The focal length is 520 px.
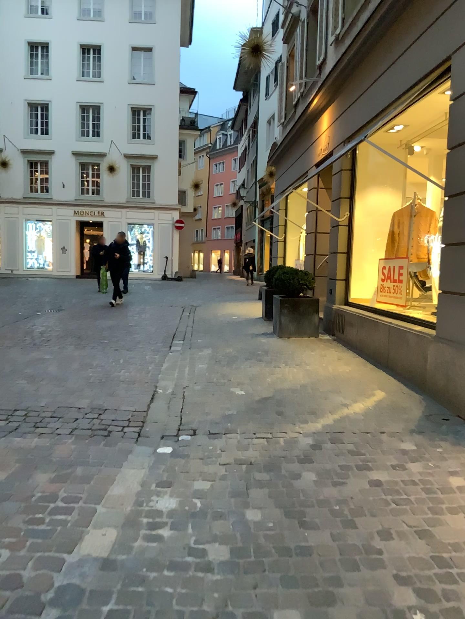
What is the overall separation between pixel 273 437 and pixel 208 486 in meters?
0.84

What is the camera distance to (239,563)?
6.80ft

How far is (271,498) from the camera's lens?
263cm

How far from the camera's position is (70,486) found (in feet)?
8.73

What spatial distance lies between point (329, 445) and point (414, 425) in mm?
775

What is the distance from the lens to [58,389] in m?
4.40

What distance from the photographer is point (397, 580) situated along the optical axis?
1.97 meters

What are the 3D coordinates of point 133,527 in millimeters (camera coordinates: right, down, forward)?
(-442, 1010, 2318)

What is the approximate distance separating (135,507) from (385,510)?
47.4 inches

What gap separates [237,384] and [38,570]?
2.93 metres

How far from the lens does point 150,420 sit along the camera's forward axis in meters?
3.75

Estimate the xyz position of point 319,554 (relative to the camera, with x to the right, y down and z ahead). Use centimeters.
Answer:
(37, 104, 214)

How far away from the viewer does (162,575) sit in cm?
198

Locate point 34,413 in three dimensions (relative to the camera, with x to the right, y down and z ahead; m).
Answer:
(-1.44, 0.81, 3.77)

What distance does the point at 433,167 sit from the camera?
4.41m

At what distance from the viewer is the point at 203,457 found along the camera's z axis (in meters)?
3.15
